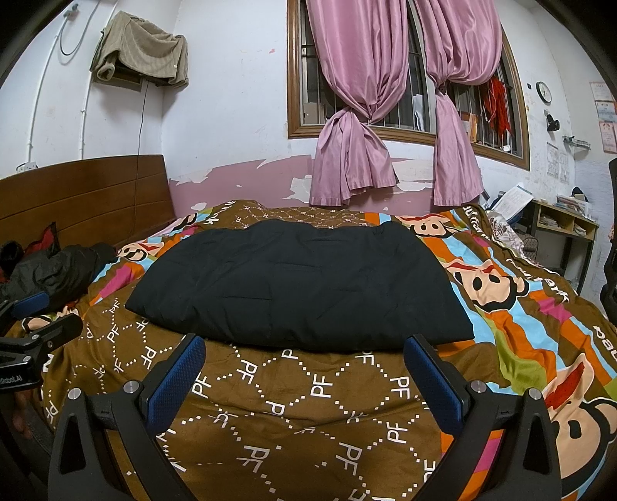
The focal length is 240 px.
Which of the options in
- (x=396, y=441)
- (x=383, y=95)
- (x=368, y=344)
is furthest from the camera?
(x=383, y=95)

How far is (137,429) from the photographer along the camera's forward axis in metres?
0.041

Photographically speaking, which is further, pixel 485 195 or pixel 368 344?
pixel 485 195

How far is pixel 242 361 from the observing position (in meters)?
0.307

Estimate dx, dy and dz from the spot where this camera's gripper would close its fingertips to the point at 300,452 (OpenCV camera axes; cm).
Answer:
(-0.6, 14.4, 4.9)

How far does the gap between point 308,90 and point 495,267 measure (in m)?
1.242

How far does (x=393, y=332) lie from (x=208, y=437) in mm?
245

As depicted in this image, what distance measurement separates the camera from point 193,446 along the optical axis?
16.7cm

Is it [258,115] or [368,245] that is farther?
[258,115]

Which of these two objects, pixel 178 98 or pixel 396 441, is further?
pixel 178 98

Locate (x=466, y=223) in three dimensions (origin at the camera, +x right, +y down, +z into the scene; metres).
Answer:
(0.785, -0.213, 0.935)

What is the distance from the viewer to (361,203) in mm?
1240

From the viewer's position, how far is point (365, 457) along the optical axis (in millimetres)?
178

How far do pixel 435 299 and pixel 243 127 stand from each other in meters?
1.296

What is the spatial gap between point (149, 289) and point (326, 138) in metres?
1.107

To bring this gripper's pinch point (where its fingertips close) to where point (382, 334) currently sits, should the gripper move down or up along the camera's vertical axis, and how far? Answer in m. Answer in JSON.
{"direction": "down", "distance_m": 0.046}

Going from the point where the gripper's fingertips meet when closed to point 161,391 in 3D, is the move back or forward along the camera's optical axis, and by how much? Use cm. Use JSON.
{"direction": "back", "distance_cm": 6.8}

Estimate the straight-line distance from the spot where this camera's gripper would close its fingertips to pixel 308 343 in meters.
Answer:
0.170

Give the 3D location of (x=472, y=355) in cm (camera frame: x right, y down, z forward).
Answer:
(24.5, 12.8, 26.4)

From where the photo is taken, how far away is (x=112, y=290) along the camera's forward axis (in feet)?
1.564

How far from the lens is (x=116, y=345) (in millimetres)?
273

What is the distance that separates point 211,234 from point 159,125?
128.2cm

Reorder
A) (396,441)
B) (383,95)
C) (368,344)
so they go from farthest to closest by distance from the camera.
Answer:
1. (383,95)
2. (368,344)
3. (396,441)

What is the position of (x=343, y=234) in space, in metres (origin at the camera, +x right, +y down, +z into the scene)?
(0.066, -0.055, 0.393)

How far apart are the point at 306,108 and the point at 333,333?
1259mm

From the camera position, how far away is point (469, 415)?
51 mm

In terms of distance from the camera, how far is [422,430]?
206mm
